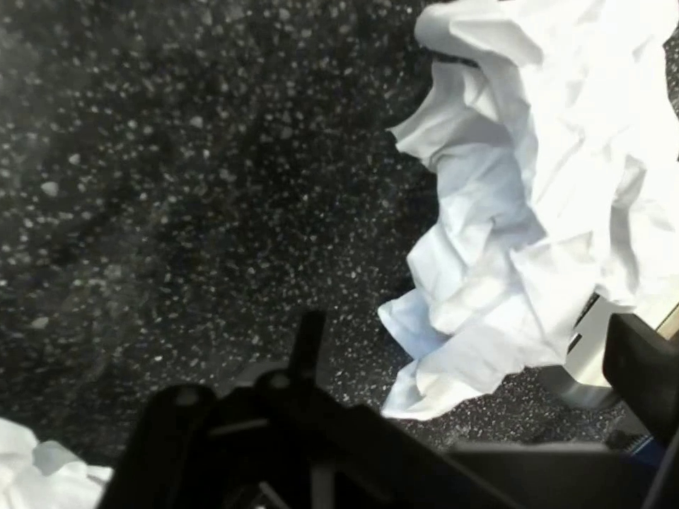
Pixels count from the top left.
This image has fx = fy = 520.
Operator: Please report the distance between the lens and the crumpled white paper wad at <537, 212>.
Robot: Around 0.134 m
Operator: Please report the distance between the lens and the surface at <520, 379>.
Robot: Around 0.287 m
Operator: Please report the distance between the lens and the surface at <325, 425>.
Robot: Around 0.092 m
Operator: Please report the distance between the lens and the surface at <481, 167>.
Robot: Around 0.157 m
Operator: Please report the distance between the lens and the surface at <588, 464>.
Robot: Around 0.090 m
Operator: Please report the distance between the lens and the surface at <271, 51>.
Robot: Around 0.146 m
